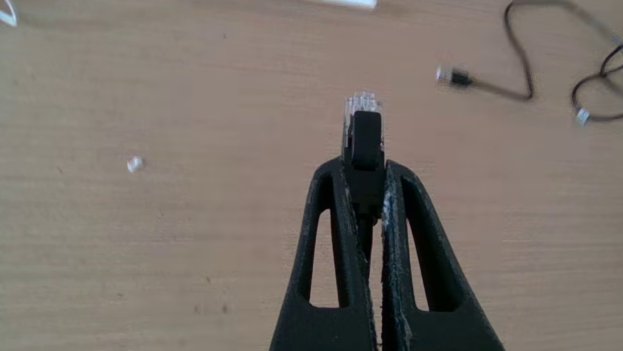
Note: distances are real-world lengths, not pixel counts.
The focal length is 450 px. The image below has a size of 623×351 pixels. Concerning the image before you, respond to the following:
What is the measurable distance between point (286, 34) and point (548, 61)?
0.918ft

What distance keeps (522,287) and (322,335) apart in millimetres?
328

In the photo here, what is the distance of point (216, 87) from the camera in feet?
1.15

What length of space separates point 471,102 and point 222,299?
0.28 meters

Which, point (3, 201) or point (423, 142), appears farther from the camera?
point (423, 142)

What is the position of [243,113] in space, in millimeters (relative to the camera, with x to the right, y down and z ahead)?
(-52, -47, 346)

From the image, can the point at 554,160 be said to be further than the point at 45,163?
Yes

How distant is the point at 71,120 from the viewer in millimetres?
311

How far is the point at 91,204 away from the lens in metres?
0.29

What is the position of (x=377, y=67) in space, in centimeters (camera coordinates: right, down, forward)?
(5.8, -9.6, 40.0)

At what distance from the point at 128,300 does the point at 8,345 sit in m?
0.06

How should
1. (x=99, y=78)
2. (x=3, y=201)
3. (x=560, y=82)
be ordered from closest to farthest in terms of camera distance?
1. (x=3, y=201)
2. (x=99, y=78)
3. (x=560, y=82)

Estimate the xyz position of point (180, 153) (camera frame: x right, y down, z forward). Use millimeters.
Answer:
(-92, -16, 321)

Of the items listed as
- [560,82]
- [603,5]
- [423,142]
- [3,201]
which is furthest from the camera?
[603,5]

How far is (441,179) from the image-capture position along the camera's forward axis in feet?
1.22

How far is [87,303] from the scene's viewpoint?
266 mm

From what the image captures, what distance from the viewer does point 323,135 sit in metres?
0.36

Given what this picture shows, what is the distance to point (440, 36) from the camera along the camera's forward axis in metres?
0.43

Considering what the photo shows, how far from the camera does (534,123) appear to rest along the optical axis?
16.74 inches

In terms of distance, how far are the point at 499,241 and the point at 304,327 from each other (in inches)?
12.89

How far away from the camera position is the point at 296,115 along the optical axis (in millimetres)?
358

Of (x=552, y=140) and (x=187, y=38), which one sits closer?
(x=187, y=38)

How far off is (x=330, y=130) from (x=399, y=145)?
0.201 feet
